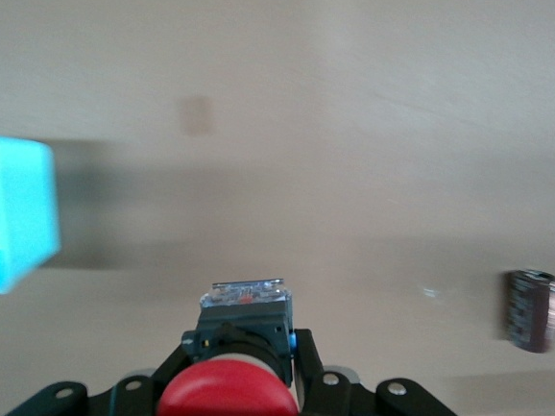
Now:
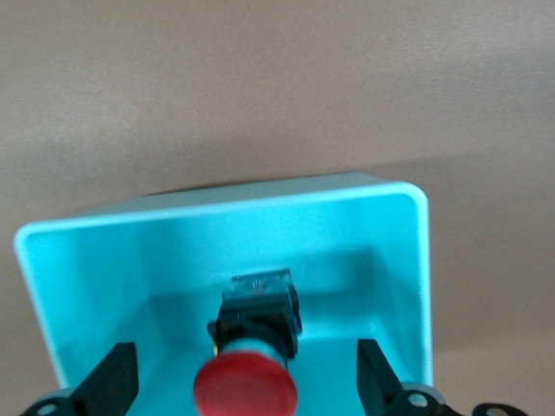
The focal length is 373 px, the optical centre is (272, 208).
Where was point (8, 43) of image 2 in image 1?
out of view
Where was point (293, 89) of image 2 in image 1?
[3, 85]
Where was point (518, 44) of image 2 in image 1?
[133, 80]
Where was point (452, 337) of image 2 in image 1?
[104, 260]
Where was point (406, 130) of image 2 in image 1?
[71, 120]
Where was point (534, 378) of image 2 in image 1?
[156, 294]
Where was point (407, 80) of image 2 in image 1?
[71, 90]
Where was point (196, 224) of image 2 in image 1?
out of view
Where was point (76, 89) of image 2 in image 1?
out of view
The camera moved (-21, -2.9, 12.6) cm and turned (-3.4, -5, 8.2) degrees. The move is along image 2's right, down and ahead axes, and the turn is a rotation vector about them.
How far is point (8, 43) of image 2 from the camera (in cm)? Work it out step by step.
Match in image 1: out of view, so can't triangulate
Depth ≈ 18.4 cm
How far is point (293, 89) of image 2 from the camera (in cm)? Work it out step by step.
Match in image 1: (3, 85)
Lens distortion: small
With the camera's turn undone = (3, 85) rotated by (3.4, 5, -8.2) degrees = (30, 104)
Parallax in x = 30 - 293 = -263 px
Pixels from centre = 30 - 272 = -242 px
Depth = (focal length · move right - pixels from centre · move ahead) / parallax = (373 · (-21) - (-242) · 12.6) / (-263) = (-7833 - (-3049.2)) / (-263) = -4783.8 / (-263) = 18.2 cm
